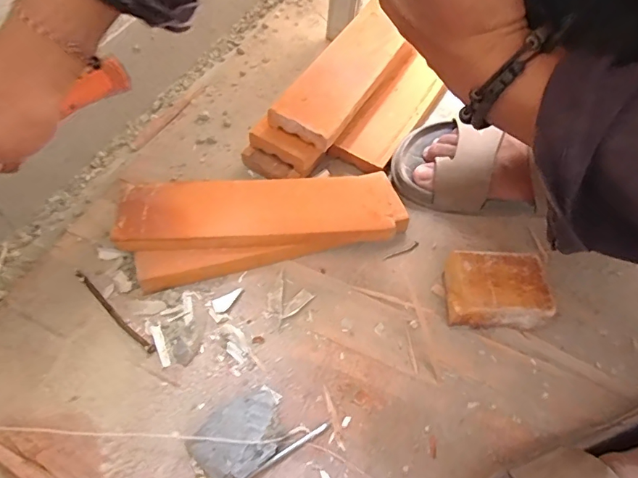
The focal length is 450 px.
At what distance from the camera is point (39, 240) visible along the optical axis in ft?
1.329

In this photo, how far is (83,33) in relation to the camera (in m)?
0.257

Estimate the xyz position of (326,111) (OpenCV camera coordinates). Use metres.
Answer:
(0.007, -0.115, 0.407)

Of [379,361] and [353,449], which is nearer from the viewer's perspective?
[353,449]

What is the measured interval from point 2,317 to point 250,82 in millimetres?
329

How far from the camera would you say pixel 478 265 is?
0.352 meters

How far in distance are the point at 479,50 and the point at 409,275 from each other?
0.214 metres

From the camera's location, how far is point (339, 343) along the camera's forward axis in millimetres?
353

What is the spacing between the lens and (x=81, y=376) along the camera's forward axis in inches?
13.06

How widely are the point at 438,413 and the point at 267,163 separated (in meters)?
0.263

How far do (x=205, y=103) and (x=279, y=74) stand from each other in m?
0.093

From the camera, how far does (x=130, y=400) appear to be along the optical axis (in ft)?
1.058

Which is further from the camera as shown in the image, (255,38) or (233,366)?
(255,38)

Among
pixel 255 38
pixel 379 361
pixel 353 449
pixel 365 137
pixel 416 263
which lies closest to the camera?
pixel 353 449

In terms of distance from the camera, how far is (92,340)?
13.63 inches

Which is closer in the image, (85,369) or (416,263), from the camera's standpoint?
(85,369)

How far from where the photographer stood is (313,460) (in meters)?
0.307

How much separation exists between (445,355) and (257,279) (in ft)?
0.533

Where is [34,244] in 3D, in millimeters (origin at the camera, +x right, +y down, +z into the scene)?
(-247, 5, 402)

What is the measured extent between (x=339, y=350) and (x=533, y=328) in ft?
0.523

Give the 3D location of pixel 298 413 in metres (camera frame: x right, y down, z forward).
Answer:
(-0.014, 0.124, 0.322)

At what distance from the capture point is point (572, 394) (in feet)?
1.102

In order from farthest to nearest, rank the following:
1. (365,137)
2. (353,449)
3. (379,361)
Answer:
(365,137) → (379,361) → (353,449)
